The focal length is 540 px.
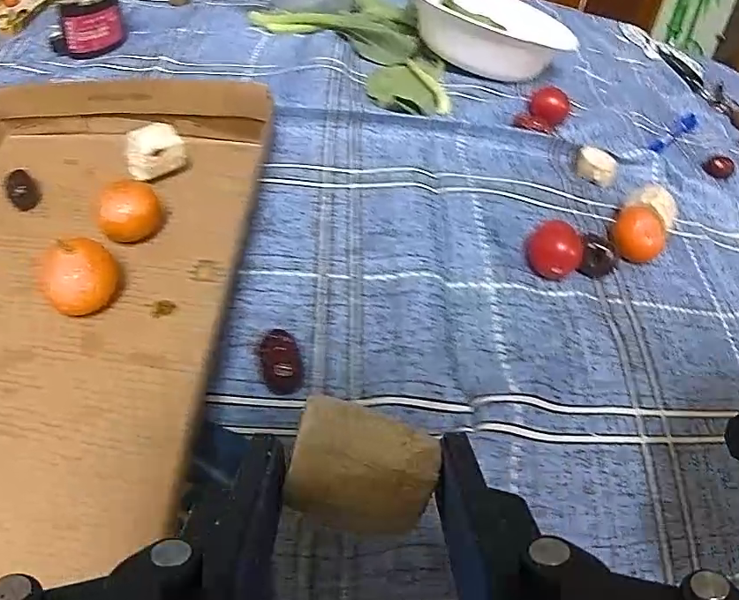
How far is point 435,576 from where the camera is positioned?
0.17 metres

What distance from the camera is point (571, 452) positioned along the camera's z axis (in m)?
0.21

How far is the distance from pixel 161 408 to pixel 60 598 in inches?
5.60

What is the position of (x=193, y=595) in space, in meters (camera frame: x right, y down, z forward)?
(-0.026, 0.043, 0.068)

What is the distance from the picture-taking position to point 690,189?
355 millimetres

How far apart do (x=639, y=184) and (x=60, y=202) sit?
1.269 feet

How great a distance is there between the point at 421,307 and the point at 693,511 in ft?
0.53

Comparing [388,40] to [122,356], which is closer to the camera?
[122,356]

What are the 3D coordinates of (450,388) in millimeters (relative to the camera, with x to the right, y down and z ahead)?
(34, 38, 226)

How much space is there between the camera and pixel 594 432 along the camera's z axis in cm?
22.2

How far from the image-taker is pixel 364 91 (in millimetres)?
379

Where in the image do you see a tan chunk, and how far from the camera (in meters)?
(363, 480), 0.105 meters

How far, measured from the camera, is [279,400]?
214 mm

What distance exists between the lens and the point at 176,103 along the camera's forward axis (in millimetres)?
300

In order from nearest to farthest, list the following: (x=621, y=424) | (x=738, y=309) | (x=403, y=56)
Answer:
(x=621, y=424) < (x=738, y=309) < (x=403, y=56)

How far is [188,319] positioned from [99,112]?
17.3 centimetres

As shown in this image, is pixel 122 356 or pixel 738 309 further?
pixel 738 309

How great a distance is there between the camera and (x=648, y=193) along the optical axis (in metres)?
0.30
